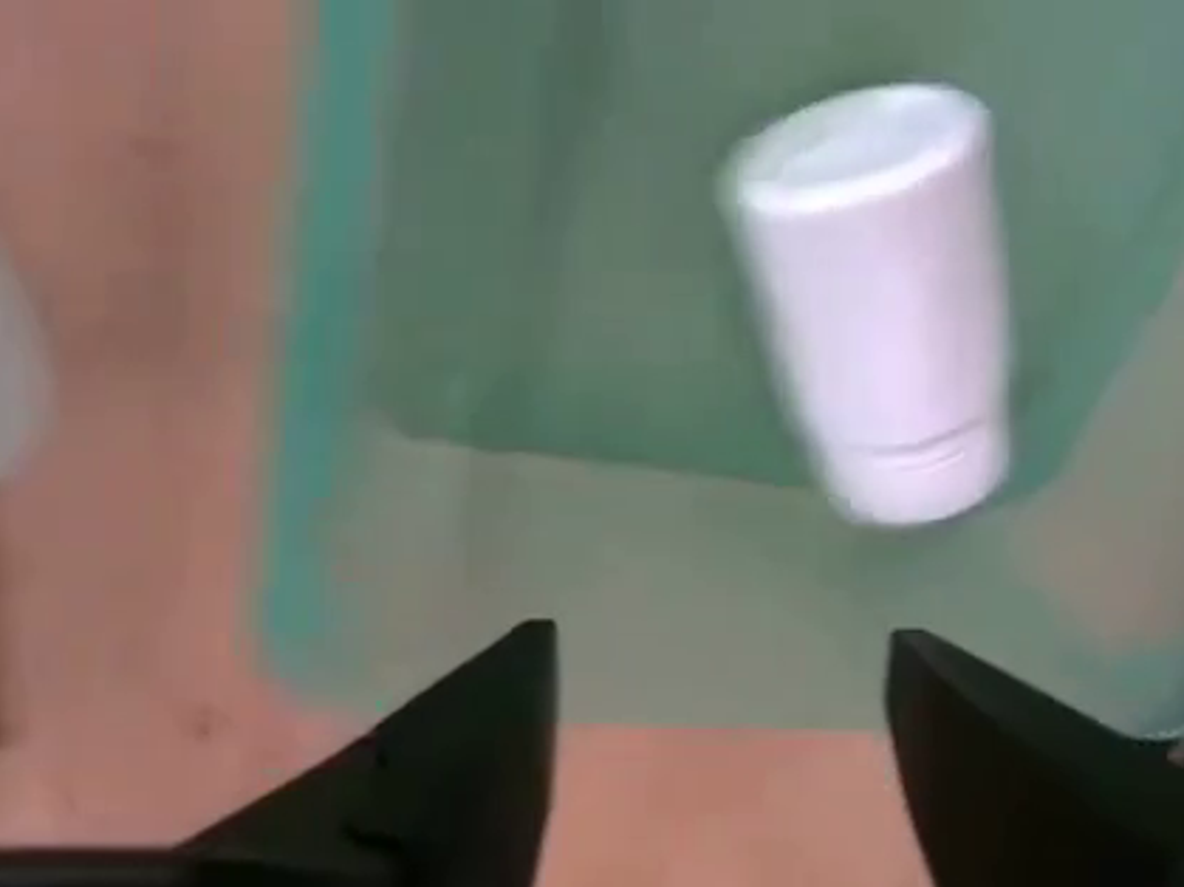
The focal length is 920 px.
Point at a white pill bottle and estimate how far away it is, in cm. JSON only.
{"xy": [877, 298], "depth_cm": 16.1}
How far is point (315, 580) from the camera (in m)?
0.201
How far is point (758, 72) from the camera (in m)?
0.159
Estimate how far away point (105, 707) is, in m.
0.208
